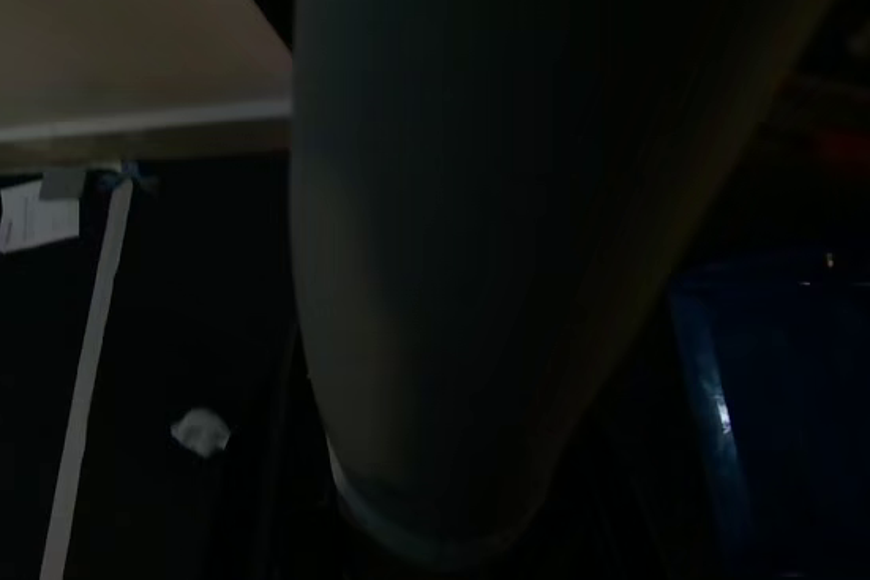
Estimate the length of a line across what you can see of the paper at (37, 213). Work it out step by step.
Physical span: about 9.4 cm
Edge pixels: (37, 180), (37, 245)
Apparent span = 245 - 180 = 65 px
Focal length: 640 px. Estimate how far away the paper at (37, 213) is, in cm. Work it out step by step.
Distance = focal length * physical span / apparent span = 640 * 9.4 / 65 = 92.6 cm
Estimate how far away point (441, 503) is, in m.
0.062
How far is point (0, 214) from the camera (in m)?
0.907
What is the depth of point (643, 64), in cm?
3.9
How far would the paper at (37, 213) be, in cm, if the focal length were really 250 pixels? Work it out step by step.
Distance = focal length * physical span / apparent span = 250 * 9.4 / 65 = 36.2 cm
